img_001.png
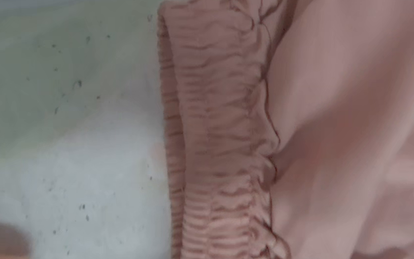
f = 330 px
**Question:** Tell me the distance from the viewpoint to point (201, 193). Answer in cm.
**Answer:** Judging by eye, point (201, 193) is 13.7 cm from the camera.

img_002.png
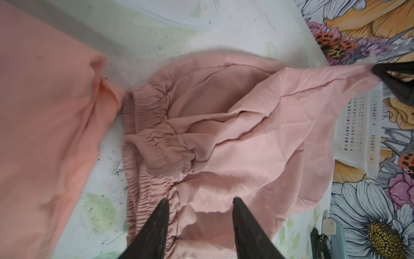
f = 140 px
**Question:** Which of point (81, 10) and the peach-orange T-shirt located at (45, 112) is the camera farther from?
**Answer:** Of point (81, 10) and the peach-orange T-shirt located at (45, 112), the more distant from the viewpoint is point (81, 10).

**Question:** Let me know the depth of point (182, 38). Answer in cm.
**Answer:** Judging by eye, point (182, 38) is 20.2 cm from the camera.

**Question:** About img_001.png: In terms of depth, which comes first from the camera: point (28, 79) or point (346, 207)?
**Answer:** Of point (346, 207) and point (28, 79), the one nearer the lens is point (346, 207).

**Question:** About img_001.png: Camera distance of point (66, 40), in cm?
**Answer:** From where the picture was taken, point (66, 40) is about 15.8 cm away.

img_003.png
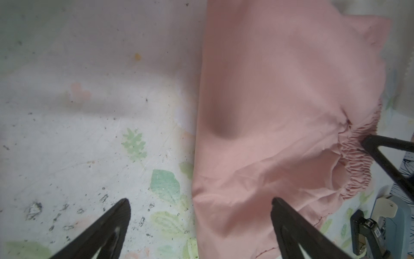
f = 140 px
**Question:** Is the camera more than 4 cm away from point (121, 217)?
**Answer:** Yes.

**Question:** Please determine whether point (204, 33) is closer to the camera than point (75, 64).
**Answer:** No.

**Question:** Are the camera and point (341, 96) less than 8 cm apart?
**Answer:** No.

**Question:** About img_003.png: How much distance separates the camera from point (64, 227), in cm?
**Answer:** Seen from the camera, point (64, 227) lies at a depth of 15.0 cm.

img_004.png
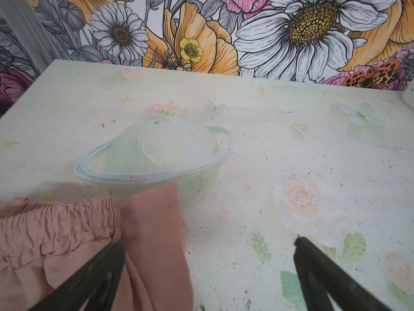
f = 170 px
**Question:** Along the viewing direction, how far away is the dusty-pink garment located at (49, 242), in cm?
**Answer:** The photo places the dusty-pink garment located at (49, 242) at a depth of 17.1 cm.

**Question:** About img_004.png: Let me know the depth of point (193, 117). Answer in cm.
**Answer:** The range from the camera to point (193, 117) is 37.1 cm.

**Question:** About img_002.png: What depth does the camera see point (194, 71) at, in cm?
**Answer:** Point (194, 71) lies at roughly 20.6 cm from the camera.

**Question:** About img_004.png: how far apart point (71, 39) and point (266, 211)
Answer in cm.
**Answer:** Point (71, 39) and point (266, 211) sit about 56.8 cm from each other.

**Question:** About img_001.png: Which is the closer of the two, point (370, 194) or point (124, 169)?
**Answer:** Weighing point (370, 194) against point (124, 169) for camera distance, the nearer is point (370, 194).

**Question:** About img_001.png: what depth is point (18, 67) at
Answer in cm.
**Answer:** From where the picture was taken, point (18, 67) is about 15.8 cm away.

